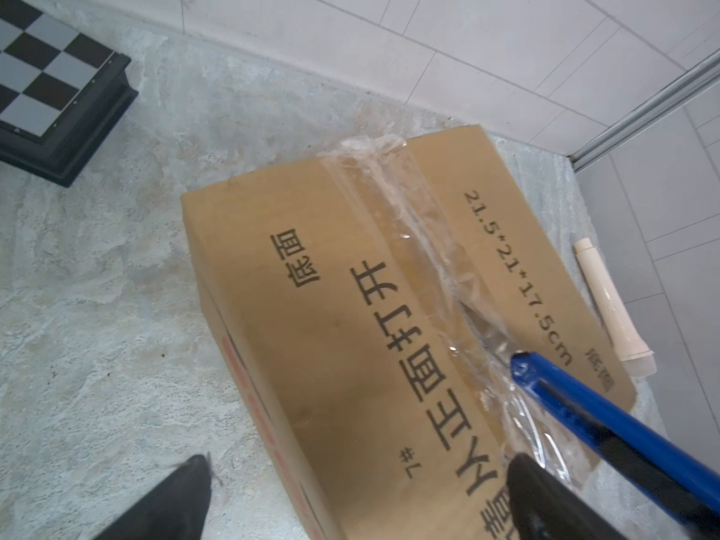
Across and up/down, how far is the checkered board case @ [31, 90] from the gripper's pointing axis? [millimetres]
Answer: 262 mm left, then 115 mm up
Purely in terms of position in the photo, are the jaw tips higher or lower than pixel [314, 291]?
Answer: lower
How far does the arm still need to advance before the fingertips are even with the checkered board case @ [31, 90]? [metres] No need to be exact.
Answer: 0.23 m
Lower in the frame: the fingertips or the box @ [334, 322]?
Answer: the fingertips
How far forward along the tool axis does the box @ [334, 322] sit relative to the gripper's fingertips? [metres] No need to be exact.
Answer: 0.05 m
